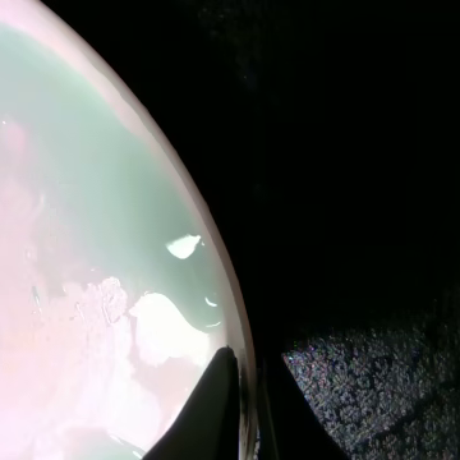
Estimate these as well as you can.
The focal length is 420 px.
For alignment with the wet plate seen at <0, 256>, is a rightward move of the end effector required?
No
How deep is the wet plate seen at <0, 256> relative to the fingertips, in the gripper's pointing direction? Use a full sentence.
Along the tool axis, the wet plate seen at <0, 256> sits beyond the tool tip by 2.2 cm.
